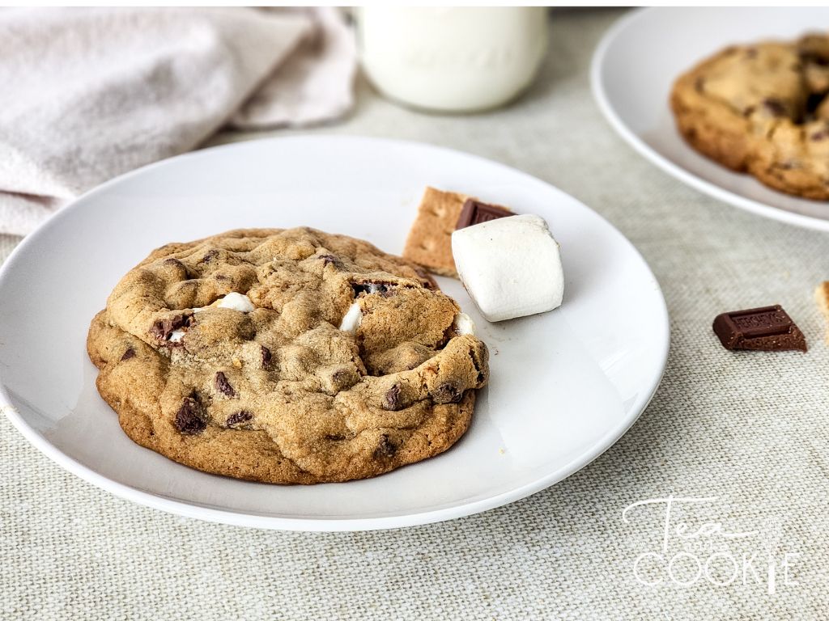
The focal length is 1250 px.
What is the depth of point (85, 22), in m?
0.449
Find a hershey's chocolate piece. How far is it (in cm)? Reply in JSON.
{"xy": [758, 330], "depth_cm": 36.4}
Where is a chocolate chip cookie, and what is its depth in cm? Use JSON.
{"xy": [286, 356], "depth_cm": 31.6}
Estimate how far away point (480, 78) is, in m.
0.457
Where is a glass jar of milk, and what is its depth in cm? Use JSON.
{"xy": [452, 54], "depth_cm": 44.8}
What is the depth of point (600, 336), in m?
0.346
